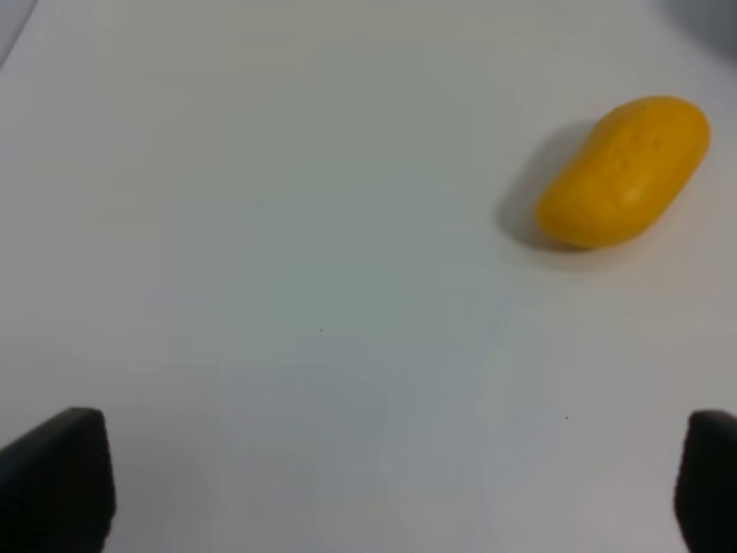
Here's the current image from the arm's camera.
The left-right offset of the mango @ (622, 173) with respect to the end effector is 5.3 in right.
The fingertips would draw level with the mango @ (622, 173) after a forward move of 10.8 in.
